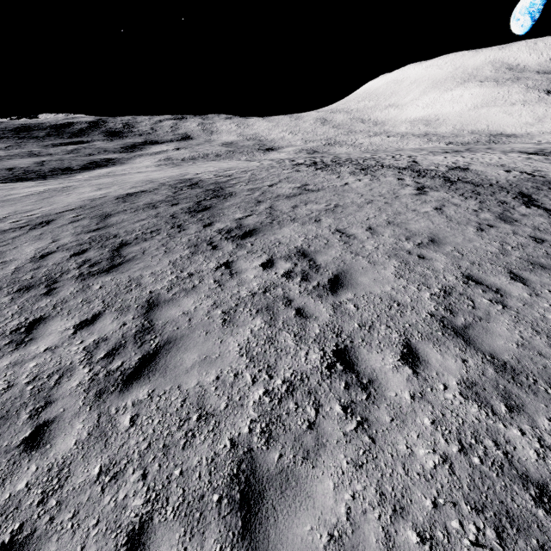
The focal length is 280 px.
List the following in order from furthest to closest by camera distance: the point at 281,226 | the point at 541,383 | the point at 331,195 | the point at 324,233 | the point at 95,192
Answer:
the point at 95,192 → the point at 331,195 → the point at 281,226 → the point at 324,233 → the point at 541,383

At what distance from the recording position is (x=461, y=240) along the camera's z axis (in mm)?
8266

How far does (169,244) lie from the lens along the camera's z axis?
8.71 metres

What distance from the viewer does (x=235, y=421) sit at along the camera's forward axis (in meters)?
3.43

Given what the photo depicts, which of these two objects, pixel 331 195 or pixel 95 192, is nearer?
pixel 331 195

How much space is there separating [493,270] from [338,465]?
6.20m

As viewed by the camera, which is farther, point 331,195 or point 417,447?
point 331,195

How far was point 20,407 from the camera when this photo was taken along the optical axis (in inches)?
146

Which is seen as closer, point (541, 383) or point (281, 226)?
point (541, 383)

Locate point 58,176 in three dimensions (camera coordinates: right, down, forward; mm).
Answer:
(-53015, -24250, 67188)

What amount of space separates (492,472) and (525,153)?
38220 mm

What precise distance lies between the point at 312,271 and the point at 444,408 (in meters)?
3.96

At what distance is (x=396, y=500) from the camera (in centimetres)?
267

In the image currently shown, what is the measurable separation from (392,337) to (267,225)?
21.3ft

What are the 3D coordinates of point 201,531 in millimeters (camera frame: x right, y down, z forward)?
(-678, 2333, 2510)

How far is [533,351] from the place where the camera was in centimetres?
429

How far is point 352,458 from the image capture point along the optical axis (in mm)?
3014

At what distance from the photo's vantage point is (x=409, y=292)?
586 cm

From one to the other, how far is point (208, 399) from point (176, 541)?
1440mm

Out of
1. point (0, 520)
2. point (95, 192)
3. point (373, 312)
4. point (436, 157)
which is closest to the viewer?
point (0, 520)

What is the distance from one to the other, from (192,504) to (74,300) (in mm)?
5209

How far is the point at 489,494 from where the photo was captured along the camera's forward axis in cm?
269

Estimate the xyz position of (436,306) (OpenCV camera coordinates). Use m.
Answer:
(3.15, 0.61, 5.38)
